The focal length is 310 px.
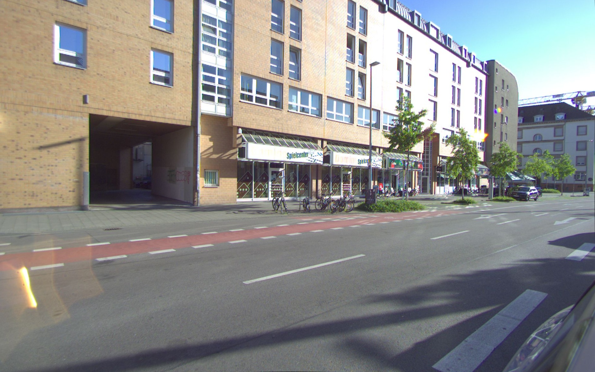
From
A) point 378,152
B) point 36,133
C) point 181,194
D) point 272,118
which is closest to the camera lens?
point 36,133

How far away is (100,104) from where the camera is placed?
47.2 feet

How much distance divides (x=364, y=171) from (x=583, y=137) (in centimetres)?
6704

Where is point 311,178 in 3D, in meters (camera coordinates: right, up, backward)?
(1.40, 0.34, -24.34)

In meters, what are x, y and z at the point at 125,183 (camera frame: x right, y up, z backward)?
(-16.47, -0.13, -30.08)

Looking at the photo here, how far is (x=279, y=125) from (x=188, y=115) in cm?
637

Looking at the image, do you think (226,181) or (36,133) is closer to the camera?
(36,133)

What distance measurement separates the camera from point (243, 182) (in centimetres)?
2046

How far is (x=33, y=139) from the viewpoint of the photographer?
12.8 m

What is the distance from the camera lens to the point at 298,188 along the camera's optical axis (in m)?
23.5

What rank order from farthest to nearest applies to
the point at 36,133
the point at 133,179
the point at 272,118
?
the point at 133,179 > the point at 272,118 > the point at 36,133

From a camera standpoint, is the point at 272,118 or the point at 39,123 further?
the point at 272,118

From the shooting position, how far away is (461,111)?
40.5m

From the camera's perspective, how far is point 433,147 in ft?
123

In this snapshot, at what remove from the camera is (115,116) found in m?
15.4

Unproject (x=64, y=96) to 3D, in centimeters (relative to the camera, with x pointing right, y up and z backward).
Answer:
(-1004, 361, -1350)

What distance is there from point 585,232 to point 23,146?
20748 mm

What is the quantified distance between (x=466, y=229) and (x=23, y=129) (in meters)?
17.5

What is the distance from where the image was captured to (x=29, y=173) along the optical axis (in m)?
12.8

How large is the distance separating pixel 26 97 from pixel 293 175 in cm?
1543

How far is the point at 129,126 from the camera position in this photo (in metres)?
18.6

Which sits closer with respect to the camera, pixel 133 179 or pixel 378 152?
pixel 378 152

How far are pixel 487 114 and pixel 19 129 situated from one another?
53.4m
